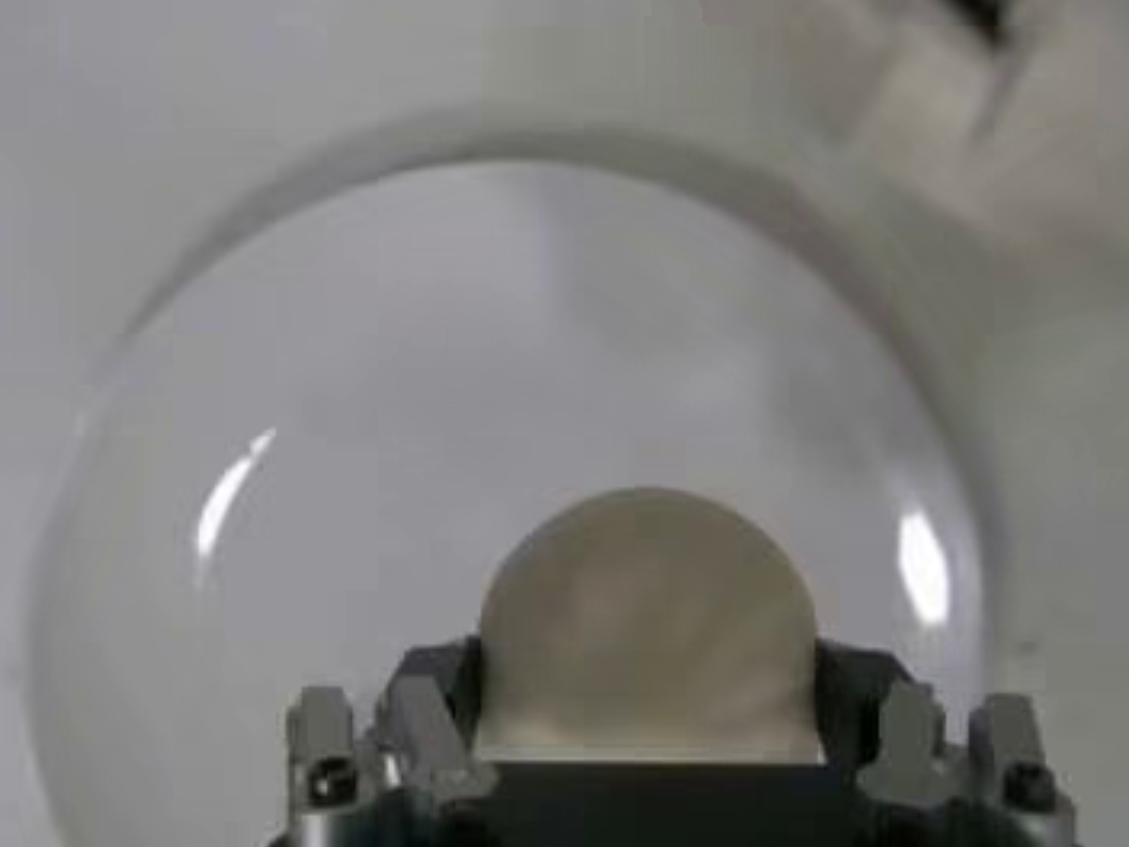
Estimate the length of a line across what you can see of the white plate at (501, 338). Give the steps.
True span ≈ 30.1 cm
Opposite edges: (33, 702), (887, 349)
Apparent span = √((887 − 33)² + (702 − 349)²) = 924 px
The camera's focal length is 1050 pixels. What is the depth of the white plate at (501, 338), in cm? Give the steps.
Depth = focal length × true span ÷ apparent span = 1050 × 30.1 ÷ 924 = 34.2 cm
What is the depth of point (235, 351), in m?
0.339
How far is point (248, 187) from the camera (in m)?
0.348
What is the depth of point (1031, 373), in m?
0.375
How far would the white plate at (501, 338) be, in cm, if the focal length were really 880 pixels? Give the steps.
Depth = focal length × true span ÷ apparent span = 880 × 30.1 ÷ 924 = 28.7 cm
